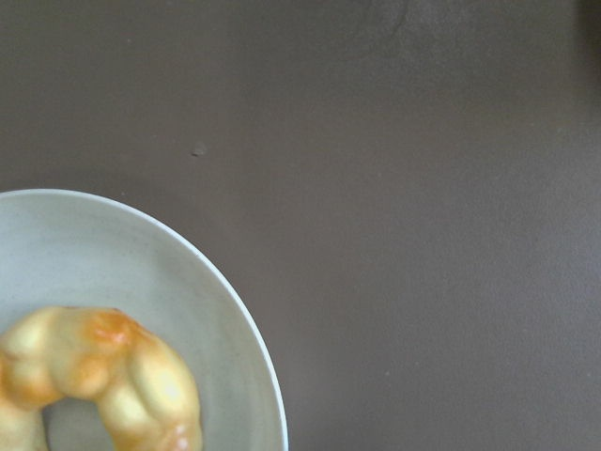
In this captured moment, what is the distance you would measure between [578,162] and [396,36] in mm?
97

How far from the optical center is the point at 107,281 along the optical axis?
19.5 centimetres

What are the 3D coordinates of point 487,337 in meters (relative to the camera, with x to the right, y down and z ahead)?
(0.080, 0.049, 0.187)

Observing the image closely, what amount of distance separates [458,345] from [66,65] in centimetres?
23.0

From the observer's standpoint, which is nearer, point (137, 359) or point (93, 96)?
point (137, 359)

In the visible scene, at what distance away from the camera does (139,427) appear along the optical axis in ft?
0.571

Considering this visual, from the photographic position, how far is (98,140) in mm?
212

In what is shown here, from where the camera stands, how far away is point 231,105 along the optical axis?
20.6 centimetres

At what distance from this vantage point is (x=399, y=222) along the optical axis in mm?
194

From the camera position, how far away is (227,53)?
0.207 metres

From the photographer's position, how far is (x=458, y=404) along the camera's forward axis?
0.614ft

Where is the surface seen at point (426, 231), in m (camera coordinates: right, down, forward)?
(0.055, 0.003, 0.193)

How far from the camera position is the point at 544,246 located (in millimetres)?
187

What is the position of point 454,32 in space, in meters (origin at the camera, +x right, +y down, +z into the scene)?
(0.069, -0.087, 0.196)

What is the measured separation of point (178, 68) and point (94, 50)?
0.149ft

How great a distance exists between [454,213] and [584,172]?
0.189 feet

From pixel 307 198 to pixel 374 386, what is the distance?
0.089m

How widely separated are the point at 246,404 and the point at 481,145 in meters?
0.151

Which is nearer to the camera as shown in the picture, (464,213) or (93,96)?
(464,213)

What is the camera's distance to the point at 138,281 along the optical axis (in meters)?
0.194
